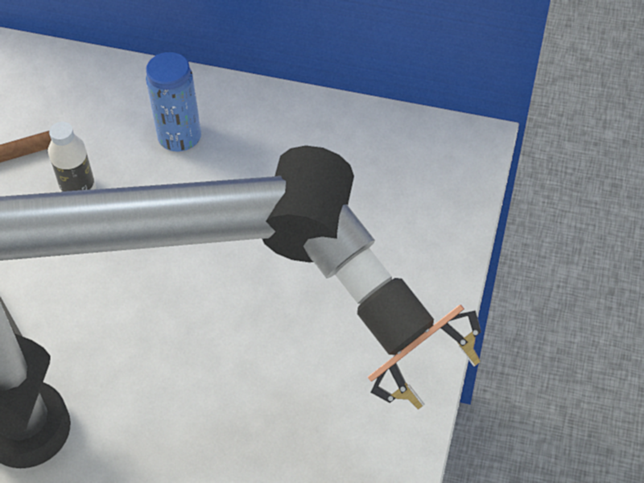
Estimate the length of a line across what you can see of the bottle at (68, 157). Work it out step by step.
True span ≈ 4.7 cm
Edge pixels: (51, 162), (86, 152)
Span in the image = √((86 - 51)² + (162 - 152)²) = 36 px
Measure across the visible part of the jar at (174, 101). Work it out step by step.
True span ≈ 6.1 cm
Edge pixels: (151, 106), (196, 97)
Span in the image = √((196 - 151)² + (106 - 97)²) = 46 px
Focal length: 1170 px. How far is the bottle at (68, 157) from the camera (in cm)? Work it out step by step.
Depth = focal length · true span / span in the image = 1170 · 4.7 / 36 = 152.8 cm
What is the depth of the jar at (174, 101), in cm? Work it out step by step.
Depth = focal length · true span / span in the image = 1170 · 6.1 / 46 = 155.2 cm
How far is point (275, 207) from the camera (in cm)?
112.1
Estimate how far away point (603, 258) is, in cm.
260.7
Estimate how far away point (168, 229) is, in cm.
110.2
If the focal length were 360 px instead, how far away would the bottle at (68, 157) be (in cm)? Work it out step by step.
Depth = focal length · true span / span in the image = 360 · 4.7 / 36 = 47.0 cm
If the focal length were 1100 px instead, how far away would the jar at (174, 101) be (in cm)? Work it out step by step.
Depth = focal length · true span / span in the image = 1100 · 6.1 / 46 = 145.9 cm
